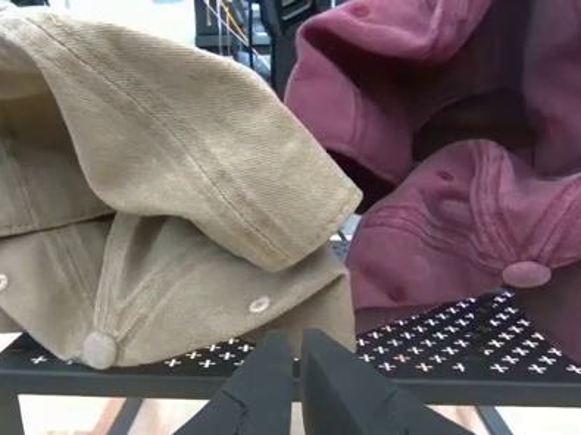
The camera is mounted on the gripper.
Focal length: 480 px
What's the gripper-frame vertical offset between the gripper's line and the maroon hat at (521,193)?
up 1.2 centimeters
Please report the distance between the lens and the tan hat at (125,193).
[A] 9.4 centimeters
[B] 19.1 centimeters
B
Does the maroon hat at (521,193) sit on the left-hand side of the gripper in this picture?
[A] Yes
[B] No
B
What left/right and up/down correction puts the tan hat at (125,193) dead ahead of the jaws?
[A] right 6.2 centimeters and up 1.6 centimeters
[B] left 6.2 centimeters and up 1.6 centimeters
B
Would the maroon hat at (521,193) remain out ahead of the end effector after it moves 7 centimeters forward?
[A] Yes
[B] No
A
